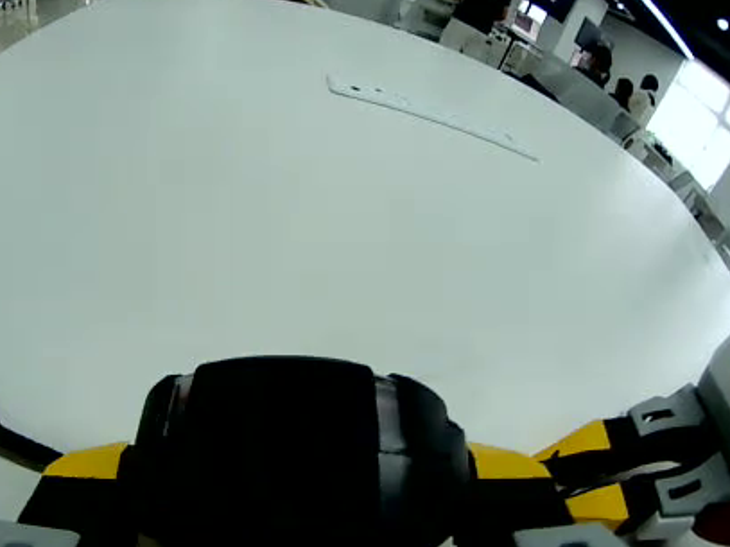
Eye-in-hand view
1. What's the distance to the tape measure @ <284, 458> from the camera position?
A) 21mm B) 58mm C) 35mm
B
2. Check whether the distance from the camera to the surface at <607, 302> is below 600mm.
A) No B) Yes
B
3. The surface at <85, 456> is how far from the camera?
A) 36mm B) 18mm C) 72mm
C
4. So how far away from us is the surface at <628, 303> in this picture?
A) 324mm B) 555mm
A
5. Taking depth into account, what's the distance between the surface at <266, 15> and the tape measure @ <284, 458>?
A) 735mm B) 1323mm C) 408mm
A
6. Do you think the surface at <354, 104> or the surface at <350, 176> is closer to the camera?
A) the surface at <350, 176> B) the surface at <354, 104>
A
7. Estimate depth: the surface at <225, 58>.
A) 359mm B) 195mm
A
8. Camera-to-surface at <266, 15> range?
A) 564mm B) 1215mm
A
